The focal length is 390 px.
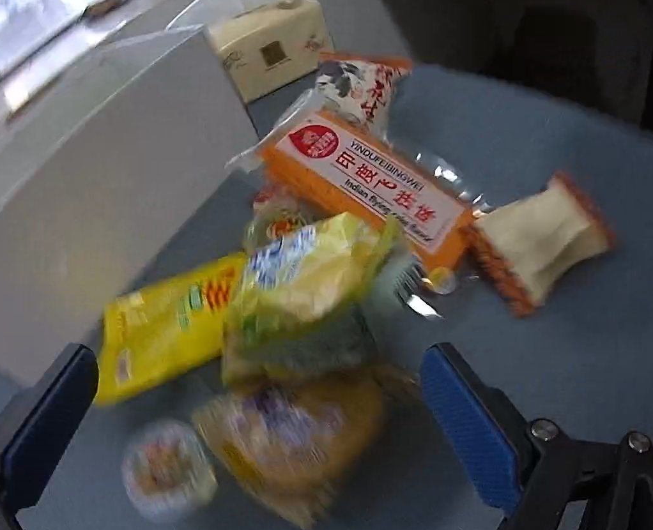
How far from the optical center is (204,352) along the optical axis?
20.5 cm

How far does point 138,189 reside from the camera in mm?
250

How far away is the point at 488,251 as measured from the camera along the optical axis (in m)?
0.195

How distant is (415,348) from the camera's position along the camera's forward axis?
198 millimetres

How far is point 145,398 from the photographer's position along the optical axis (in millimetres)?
217

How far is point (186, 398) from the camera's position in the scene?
0.693 feet

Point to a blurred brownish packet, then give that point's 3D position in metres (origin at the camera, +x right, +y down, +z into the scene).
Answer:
[295, 436], at (-0.012, 0.079, 0.168)

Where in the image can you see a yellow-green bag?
(308, 283)

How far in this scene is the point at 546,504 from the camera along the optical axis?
0.052 metres

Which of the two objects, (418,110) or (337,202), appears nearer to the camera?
(337,202)

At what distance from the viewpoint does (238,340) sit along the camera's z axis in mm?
158

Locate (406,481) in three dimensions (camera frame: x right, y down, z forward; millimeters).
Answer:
(40, 100, 160)

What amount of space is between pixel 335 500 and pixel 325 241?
0.396 ft

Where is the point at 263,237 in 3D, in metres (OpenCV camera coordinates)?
(-0.036, -0.016, 0.223)

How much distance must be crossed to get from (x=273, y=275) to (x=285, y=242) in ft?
0.052

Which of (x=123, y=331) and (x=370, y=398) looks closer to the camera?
(x=370, y=398)

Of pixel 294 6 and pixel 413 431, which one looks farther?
pixel 294 6

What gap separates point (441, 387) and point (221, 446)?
0.397 feet

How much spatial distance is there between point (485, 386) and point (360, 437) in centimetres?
9.2
